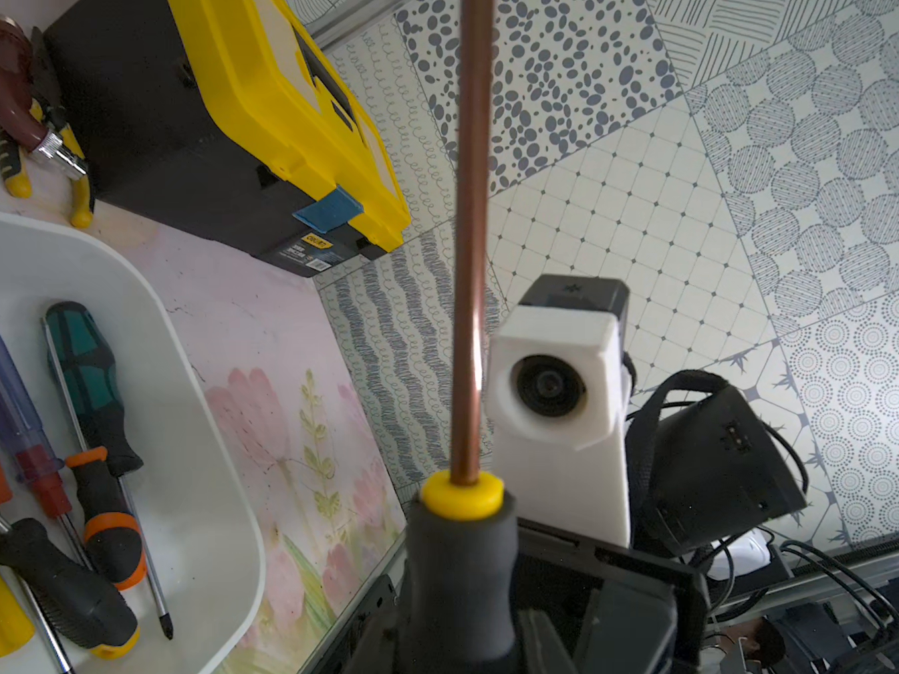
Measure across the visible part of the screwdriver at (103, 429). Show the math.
Actual size ≈ 20.6 cm
Endpoints: (65, 301), (164, 633)
Size in the image = √((164 − 65)² + (633 − 301)²) = 346 px
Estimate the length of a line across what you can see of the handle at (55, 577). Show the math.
Actual size ≈ 8.1 cm
Endpoints: (10, 533), (128, 650)
Size in the image = √((128 − 10)² + (650 − 533)²) = 166 px
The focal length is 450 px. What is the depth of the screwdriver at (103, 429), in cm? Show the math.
Depth = focal length × actual size / size in the image = 450 × 20.6 / 346 = 26.8 cm
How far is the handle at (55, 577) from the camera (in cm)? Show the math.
Depth = focal length × actual size / size in the image = 450 × 8.1 / 166 = 22.0 cm
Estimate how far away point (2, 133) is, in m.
0.31
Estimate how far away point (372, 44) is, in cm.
74.5
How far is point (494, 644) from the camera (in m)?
0.07
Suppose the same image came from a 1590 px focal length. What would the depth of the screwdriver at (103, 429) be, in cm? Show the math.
Depth = focal length × actual size / size in the image = 1590 × 20.6 / 346 = 94.7 cm
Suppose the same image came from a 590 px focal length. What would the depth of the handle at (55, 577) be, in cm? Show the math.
Depth = focal length × actual size / size in the image = 590 × 8.1 / 166 = 28.8 cm
